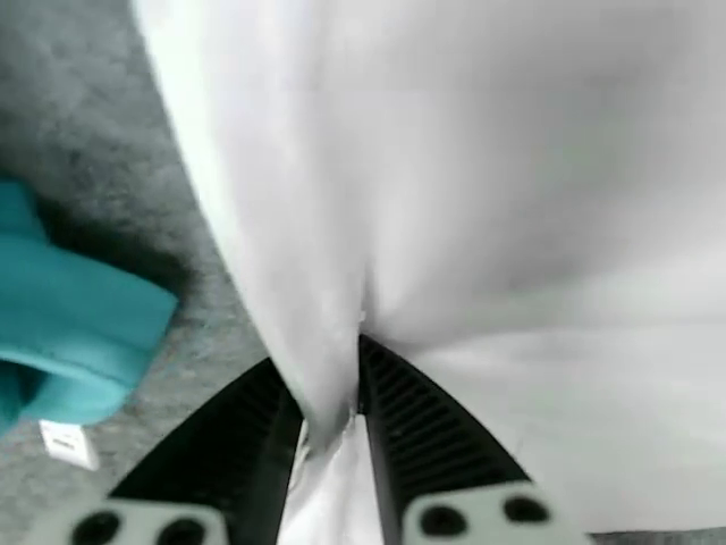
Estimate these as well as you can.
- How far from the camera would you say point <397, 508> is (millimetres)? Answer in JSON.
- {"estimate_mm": 79}
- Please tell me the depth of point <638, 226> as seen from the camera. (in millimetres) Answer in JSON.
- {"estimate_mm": 104}
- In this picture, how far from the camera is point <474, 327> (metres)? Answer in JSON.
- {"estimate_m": 0.121}
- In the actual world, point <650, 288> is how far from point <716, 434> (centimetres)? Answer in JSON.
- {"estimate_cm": 5.2}
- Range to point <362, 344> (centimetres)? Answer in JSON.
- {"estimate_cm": 12.0}
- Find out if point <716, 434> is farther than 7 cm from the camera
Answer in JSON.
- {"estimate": true}
